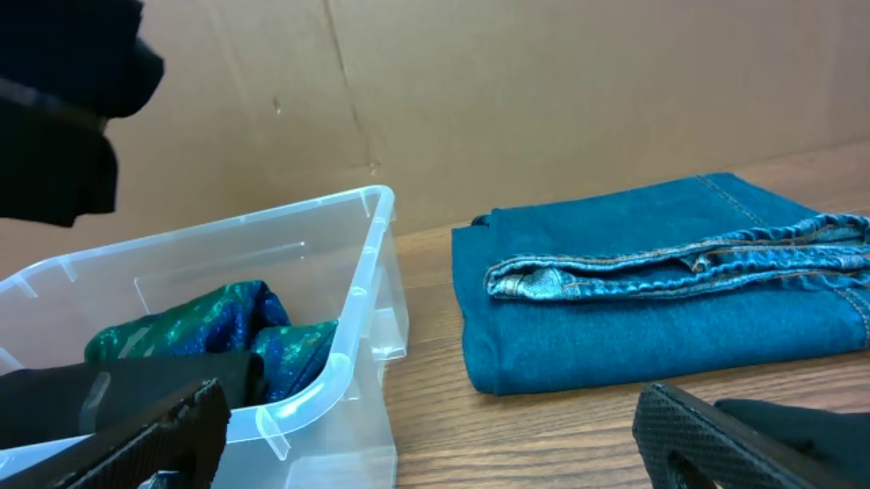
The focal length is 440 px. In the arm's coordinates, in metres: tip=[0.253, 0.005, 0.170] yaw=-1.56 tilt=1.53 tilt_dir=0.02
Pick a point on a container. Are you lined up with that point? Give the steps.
Container: pixel (369, 273)
Going straight down, the gripper lands: below the picture
Gap right in the picture ≈ -0.052 m
Gap up in the picture ≈ 0.164 m
Picture right, in the arm's axes = (cos(yaw), sin(yaw)) = (cos(-1.56), sin(-1.56)) = (0.011, -1.000)
Picture up, in the arm's axes = (-sin(yaw), cos(yaw)) = (1.000, 0.011)
Move = gap right * picture right + gap up * picture up = -0.052 * (0.011, -1.000) + 0.164 * (1.000, 0.011) = (0.163, 0.054) m
Target = tip + move = (0.253, 0.005) + (0.163, 0.054) = (0.416, 0.059) m
Length of the move = sqrt(0.163^2 + 0.054^2) = 0.172 m
Lined up (within 0.02 m)? 0.172 >= 0.02, so no
